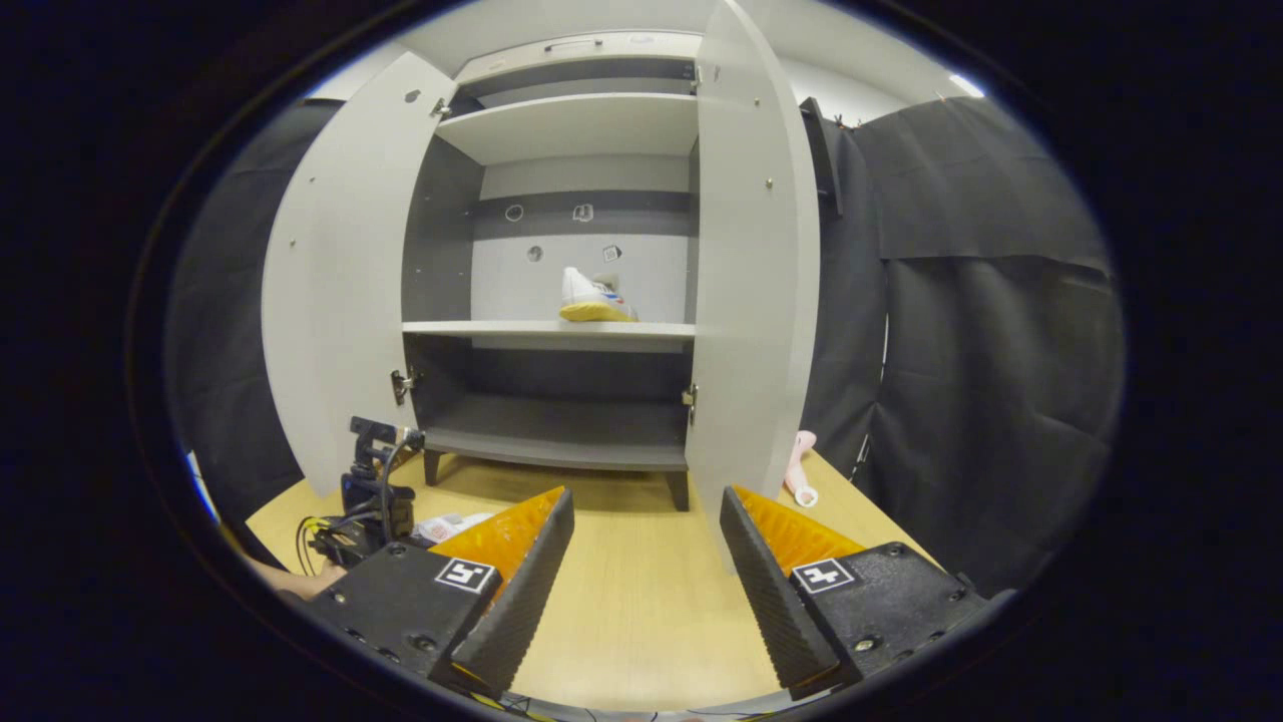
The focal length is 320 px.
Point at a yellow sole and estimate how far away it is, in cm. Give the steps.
Location: (581, 312)
Endpoints: (560, 311), (621, 311)
Apparent size = 621 - 560 = 61 px
Actual size ≈ 8.0 cm
Depth = focal length · actual size / apparent size = 320 · 8.0 / 61 = 42.0 cm
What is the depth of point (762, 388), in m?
0.21
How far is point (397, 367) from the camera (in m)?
0.40
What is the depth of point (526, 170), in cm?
58.7
